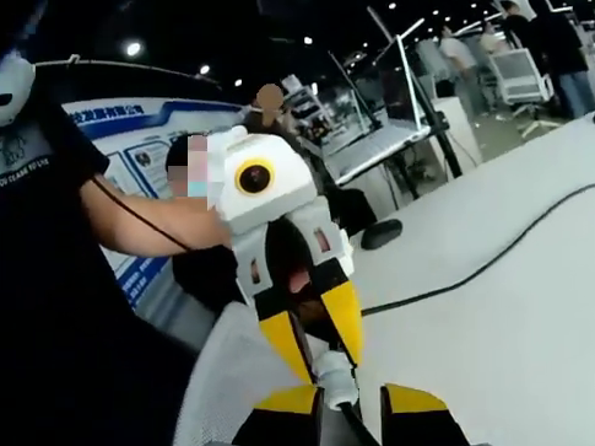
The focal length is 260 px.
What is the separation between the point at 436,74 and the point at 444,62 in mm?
267

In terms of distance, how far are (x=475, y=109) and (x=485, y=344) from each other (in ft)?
14.28

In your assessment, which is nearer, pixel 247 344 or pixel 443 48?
pixel 247 344

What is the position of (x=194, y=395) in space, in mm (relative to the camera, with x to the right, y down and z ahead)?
(-135, 197, 246)

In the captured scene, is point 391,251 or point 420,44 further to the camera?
point 420,44

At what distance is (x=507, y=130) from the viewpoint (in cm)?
227.5

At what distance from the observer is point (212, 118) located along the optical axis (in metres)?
3.01

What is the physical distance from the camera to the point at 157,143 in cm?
194.1

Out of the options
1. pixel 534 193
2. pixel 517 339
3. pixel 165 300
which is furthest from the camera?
pixel 165 300

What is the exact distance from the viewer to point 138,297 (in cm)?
119.1

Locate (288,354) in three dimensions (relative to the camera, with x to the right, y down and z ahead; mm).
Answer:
(-7, 78, 141)

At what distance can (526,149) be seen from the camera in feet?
1.53

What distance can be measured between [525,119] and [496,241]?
3.45 m

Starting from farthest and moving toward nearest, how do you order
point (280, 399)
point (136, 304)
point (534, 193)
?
point (136, 304) > point (534, 193) > point (280, 399)

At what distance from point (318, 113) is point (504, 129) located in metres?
2.76

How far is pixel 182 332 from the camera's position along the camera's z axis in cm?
128.3

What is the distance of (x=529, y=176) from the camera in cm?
38.5

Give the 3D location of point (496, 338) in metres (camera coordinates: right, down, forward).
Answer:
(0.221, 0.125, 0.207)

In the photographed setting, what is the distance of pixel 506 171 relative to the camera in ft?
1.49

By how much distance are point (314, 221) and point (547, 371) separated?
270mm

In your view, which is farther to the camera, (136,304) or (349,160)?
(136,304)

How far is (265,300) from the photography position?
160mm

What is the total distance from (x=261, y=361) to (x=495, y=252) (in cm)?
38.9
